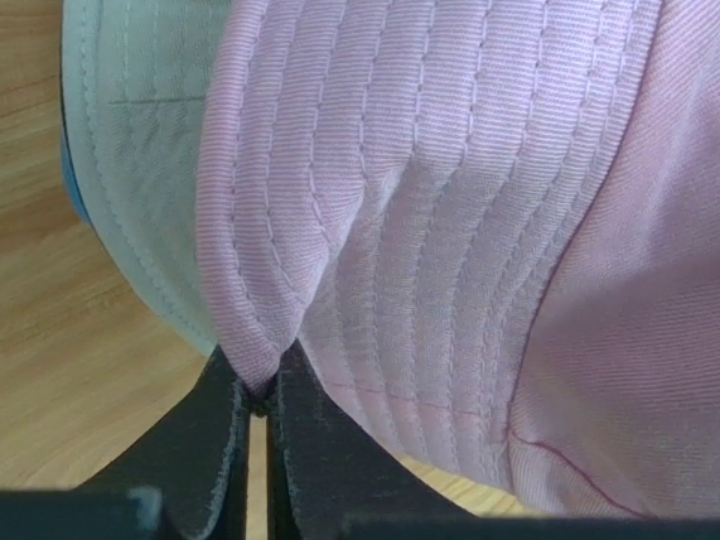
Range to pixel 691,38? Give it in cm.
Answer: 12.8 centimeters
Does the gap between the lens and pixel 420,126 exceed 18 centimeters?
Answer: No
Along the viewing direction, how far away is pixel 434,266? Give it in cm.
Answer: 13.9 centimeters
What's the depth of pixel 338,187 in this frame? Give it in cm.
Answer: 12.7 centimeters
